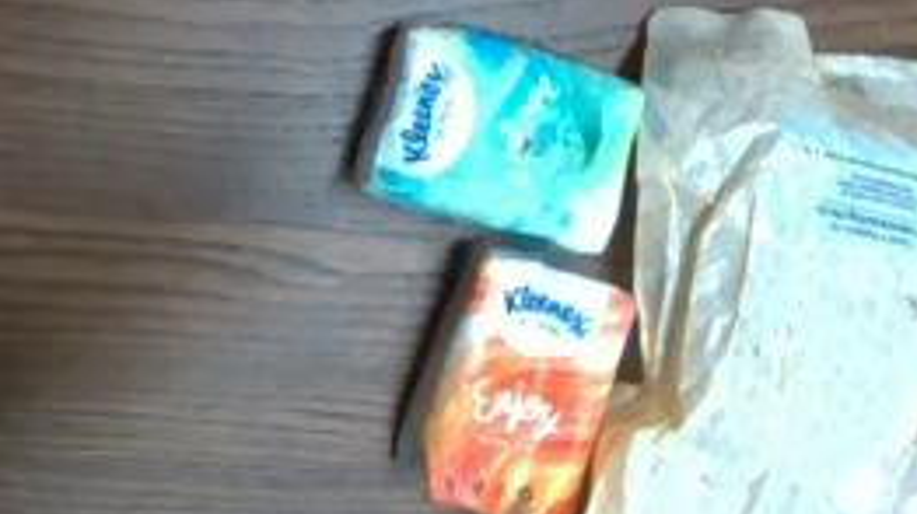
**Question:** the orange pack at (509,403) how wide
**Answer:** About 2.1 in.

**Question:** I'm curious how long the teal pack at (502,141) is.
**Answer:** Looks like 3.0 in.

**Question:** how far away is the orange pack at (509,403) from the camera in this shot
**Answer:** It's 13.1 in away.

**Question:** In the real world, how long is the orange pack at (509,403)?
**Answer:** It measures roughly 2.9 in.

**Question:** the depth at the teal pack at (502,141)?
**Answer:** About 12.9 in.

